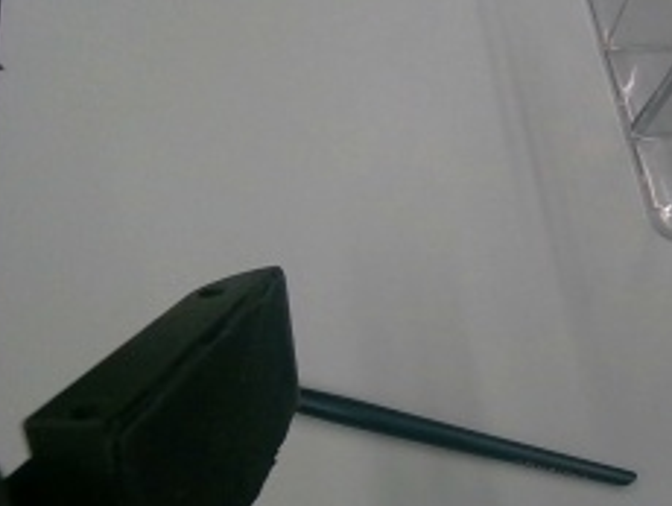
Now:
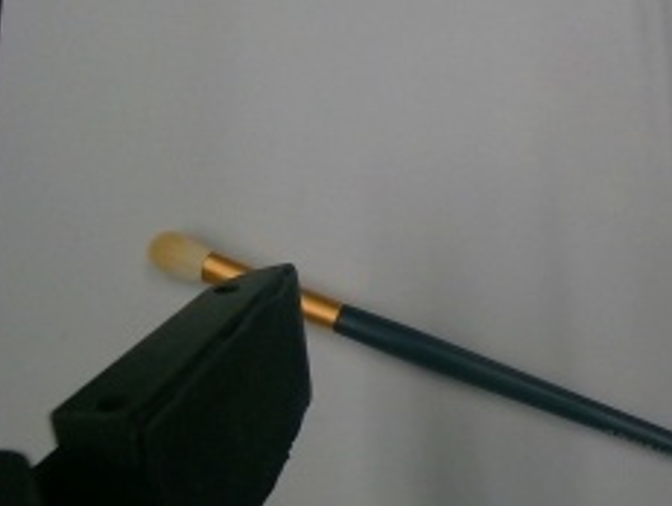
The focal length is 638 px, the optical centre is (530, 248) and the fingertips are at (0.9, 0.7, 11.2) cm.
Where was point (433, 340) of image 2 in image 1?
[367, 405]
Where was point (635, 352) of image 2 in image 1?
[532, 395]
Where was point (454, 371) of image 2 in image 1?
[387, 428]
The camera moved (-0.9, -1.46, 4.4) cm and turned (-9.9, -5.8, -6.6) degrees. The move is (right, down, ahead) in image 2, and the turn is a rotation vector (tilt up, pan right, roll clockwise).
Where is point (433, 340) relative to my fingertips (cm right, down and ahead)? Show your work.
Match in image 1: (367, 405)
Lens distortion: small
Corrected for the turn = (367, 405) rotated by (9.9, 5.8, 6.6) degrees = (427, 275)
Shift in y = 275 - 340 = -65 px
Pixels from centre = 275 - 248 = 27 px
Depth = (focal length × move down - pixels from centre × move ahead) / shift = (638 × (-1.46) - 27 × 4.4) / (-65) = (-931.48 - 118.8) / (-65) = -1050.28 / (-65) = 16.2 cm
Right of the camera = (x - centre x) × depth / focal length = (433 - 530) × 16.2 / 638 = -2.5 cm
Down from the camera = (y - centre y) × depth / focal length = (340 - 248) × 16.2 / 638 = 2.3 cm
From the fingertips = (right, down, depth) - fingertips = (-2.5, 2.3, 16.2) - (0.9, 0.7, 11.2) = (-3.4, 1.6, 5.0) cm
If I closed now, would that point be between the fingertips? no
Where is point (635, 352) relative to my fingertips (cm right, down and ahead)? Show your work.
Match in image 1: (532, 395)
Lens distortion: small
Corrected for the turn = (532, 395) rotated by (9.9, 5.8, 6.6) degrees = (586, 286)
Shift in y = 286 - 352 = -66 px
Pixels from centre = 286 - 248 = 38 px
Depth = (focal length × move down - pixels from centre × move ahead) / shift = (638 × (-1.46) - 38 × 4.4) / (-66) = (-931.48 - 167.2) / (-66) = -1098.68 / (-66) = 16.6 cm
Right of the camera = (x - centre x) × depth / focal length = (635 - 530) × 16.6 / 638 = 2.7 cm
Down from the camera = (y - centre y) × depth / focal length = (352 - 248) × 16.6 / 638 = 2.7 cm
From the fingertips = (right, down, depth) - fingertips = (2.7, 2.7, 16.6) - (0.9, 0.7, 11.2) = (1.8, 2.0, 5.4) cm
If I closed now, would that point be between the fingertips? no
